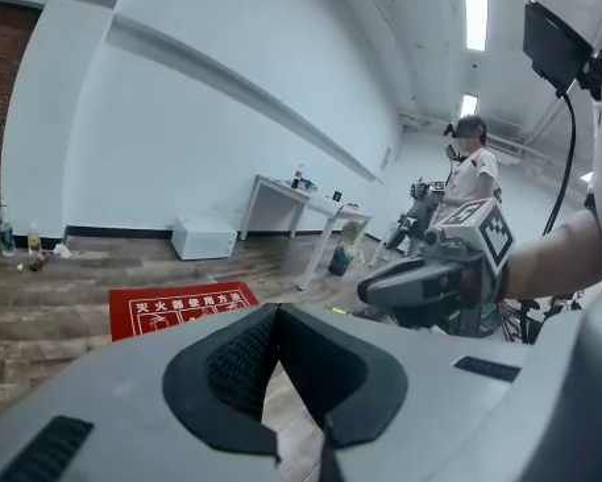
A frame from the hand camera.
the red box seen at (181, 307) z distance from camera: 39.2 centimetres
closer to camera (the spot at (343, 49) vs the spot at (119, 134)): the spot at (119, 134)
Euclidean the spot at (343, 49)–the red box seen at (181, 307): 285.6 centimetres
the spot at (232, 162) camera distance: 163.9 centimetres
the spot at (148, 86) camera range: 82.3 centimetres
